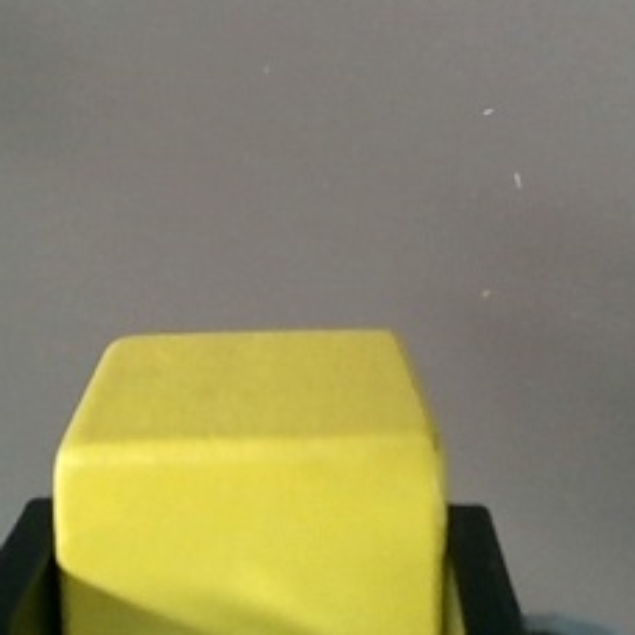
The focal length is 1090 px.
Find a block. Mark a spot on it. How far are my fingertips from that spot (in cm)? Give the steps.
Where the fingertips would meet: pixel (265, 563), depth ≈ 16.4 cm
Block: pixel (250, 569), depth ≈ 14.1 cm
Forward = object depth - fingertip depth = 14.1 - 16.4 = -2.3 cm
Right of the fingertips ≈ -0.1 cm
Down from the fingertips ≈ -0.8 cm
Total distance = √(forward² + right² + down²) = √((-2.3)² + (-0.1)² + (-0.8)²) = 2.4 cm
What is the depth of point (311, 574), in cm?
14.2
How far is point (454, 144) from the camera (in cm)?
43.2
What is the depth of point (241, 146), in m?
0.447
